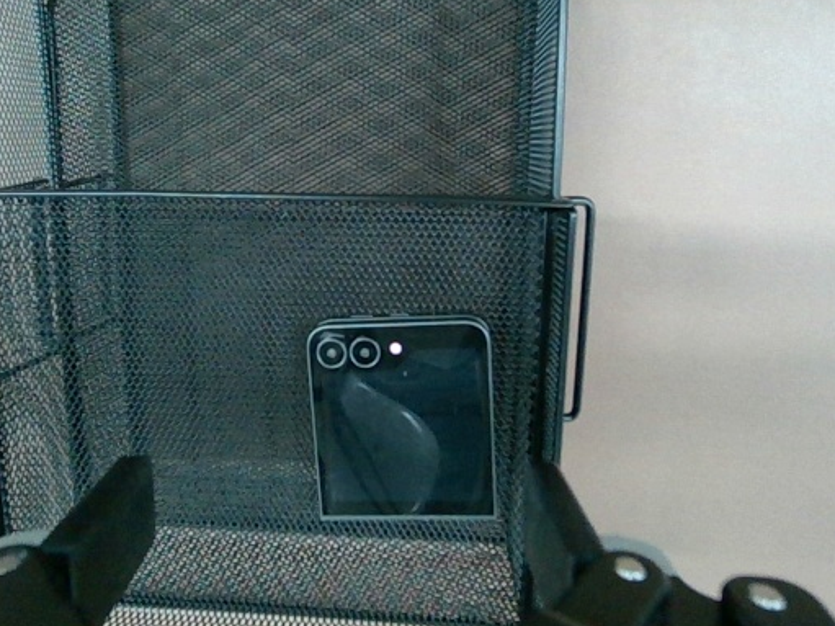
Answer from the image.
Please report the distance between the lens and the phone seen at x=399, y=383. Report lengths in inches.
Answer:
9.7 in
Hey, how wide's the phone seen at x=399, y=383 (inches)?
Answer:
2.8 in
